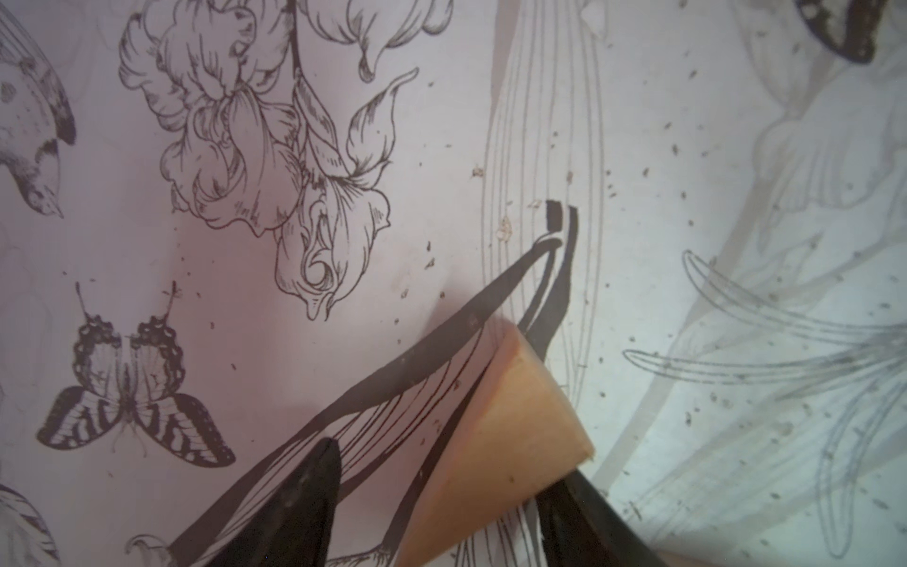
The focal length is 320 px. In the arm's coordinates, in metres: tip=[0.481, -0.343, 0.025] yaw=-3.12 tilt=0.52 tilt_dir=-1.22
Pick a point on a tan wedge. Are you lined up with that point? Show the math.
Tan wedge: pixel (505, 427)
Spot straight below the gripper: (439, 458)
Gap right in the picture ≈ 0.018 m
Gap up in the picture ≈ 0.019 m
Picture right, in the arm's axes = (cos(yaw), sin(yaw)) = (cos(-3.12), sin(-3.12)) = (-1.000, -0.022)
Picture up, in the arm's axes = (-sin(yaw), cos(yaw)) = (0.022, -1.000)
Move = gap right × picture right + gap up × picture up = 0.018 × (-1.000, -0.022) + 0.019 × (0.022, -1.000) = (-0.018, -0.019) m
Goal = tip + move = (0.481, -0.343) + (-0.018, -0.019) = (0.463, -0.362) m
Distance to move = √((-0.018)² + (-0.019)²) = 0.026 m
Lined up (within 0.02 m)? 0.026 ≥ 0.02, so no
